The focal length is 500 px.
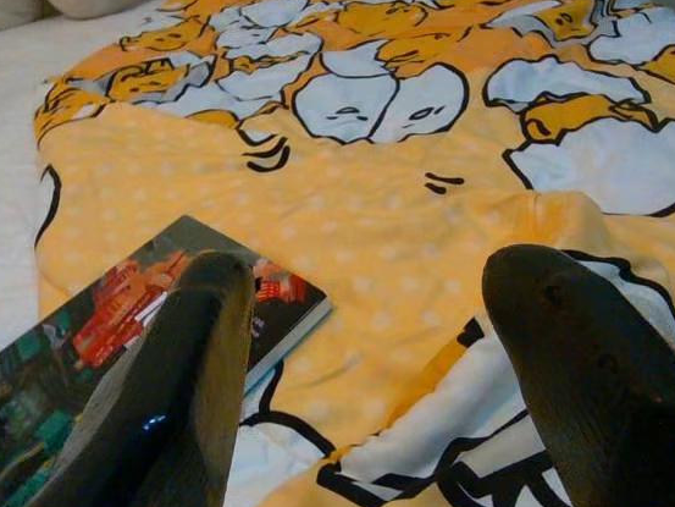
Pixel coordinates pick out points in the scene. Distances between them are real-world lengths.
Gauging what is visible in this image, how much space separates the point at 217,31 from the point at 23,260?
1.731 ft

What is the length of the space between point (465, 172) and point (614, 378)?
0.322 meters

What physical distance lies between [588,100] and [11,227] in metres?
0.510

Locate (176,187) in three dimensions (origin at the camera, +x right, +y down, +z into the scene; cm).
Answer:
(-12.5, -5.1, 38.5)

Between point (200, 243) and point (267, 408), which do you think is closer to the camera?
point (267, 408)

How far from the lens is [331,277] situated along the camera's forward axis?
29.0 cm

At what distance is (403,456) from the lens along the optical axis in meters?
0.182

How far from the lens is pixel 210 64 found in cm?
65.1

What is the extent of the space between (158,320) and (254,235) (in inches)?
10.19

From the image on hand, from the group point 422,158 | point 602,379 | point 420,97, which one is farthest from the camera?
point 420,97

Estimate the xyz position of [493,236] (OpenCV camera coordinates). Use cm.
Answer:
(9.2, -1.0, 29.5)

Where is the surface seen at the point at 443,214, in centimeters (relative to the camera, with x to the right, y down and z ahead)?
(6.7, -2.4, 31.6)

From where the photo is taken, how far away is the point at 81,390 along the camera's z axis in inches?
10.03

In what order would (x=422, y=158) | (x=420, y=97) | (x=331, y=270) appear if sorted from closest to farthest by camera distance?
(x=331, y=270) → (x=422, y=158) → (x=420, y=97)

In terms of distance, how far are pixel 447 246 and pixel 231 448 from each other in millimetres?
230

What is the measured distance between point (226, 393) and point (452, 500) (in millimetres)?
118

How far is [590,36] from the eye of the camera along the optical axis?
21.25 inches

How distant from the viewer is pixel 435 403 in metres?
0.186

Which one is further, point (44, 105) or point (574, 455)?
point (44, 105)

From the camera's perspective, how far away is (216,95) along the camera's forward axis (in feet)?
1.883

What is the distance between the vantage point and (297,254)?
0.307 metres

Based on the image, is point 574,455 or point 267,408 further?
point 267,408

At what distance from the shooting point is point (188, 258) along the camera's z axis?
316mm
